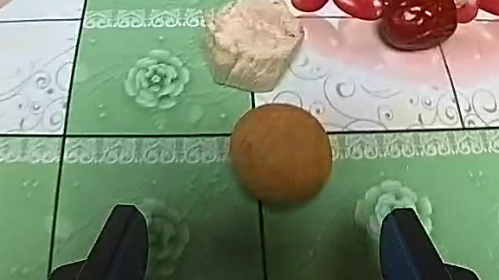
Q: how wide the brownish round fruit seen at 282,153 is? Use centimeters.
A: 2.7 cm
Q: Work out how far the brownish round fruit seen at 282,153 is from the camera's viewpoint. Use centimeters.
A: 13.4 cm
